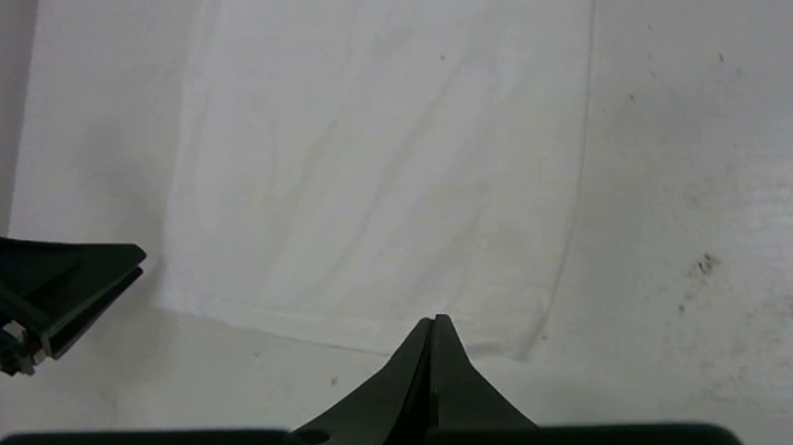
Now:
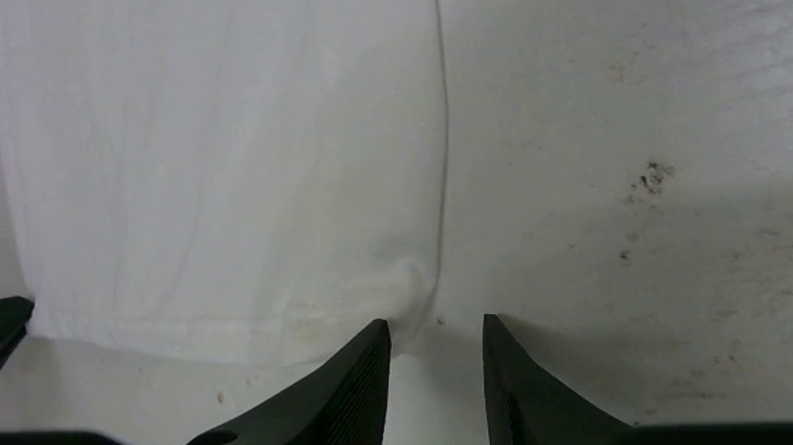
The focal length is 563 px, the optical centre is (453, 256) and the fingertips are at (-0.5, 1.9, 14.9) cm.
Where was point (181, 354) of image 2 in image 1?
[308, 341]
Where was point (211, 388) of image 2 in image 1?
[327, 371]
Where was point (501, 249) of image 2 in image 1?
[600, 295]
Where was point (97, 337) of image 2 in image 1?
[226, 317]
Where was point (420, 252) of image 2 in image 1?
[541, 290]
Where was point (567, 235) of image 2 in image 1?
[646, 291]
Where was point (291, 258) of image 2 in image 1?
[437, 280]
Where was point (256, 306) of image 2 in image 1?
[397, 311]
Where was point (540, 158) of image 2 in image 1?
[636, 242]
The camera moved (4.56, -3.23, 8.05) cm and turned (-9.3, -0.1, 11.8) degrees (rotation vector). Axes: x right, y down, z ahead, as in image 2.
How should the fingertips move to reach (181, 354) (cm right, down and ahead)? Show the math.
In image 1: (308, 341)
Lens distortion: small
With the camera's turn undone = (308, 341) rotated by (9.3, 0.1, -11.8) degrees = (322, 277)
Parallax in x = 322 - 181 = 141 px
Pixels from centre = 322 - 453 = -131 px
Depth = (focal length * move right - pixels from centre * move ahead) / parallax = (563 * 4.56 - (-131) * 8.05) / 141 = (2567.28 - (-1054.55)) / 141 = 3621.83 / 141 = 25.7 cm
Right of the camera ≈ -12.6 cm
Down from the camera ≈ 4.5 cm
From the fingertips = (right, down, depth) - fingertips = (-12.6, 4.5, 25.7) - (-0.5, 1.9, 14.9) = (-12.1, 2.6, 10.8) cm
Would the fingertips close on that exact spot? no
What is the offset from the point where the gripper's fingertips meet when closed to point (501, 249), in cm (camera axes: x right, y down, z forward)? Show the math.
In image 1: (600, 295)
Lens distortion: small
With the camera's turn undone = (600, 295) rotated by (9.3, 0.1, -11.8) degrees = (597, 173)
Parallax in x = 597 - 501 = 96 px
Pixels from centre = 597 - 453 = 144 px
Depth = (focal length * move right - pixels from centre * move ahead) / parallax = (563 * 4.56 - 144 * 8.05) / 96 = (2567.28 - 1159.2) / 96 = 1408.08 / 96 = 14.7 cm
Right of the camera = (x - centre x) * depth / focal length = (501 - 453) * 14.7 / 563 = 1.3 cm
Down from the camera = (y - centre y) * depth / focal length = (249 - 256) * 14.7 / 563 = -0.2 cm
From the fingertips = (right, down, depth) - fingertips = (1.3, -0.2, 14.7) - (-0.5, 1.9, 14.9) = (1.8, -2.1, -0.2) cm
Would the fingertips close on that exact spot? maybe
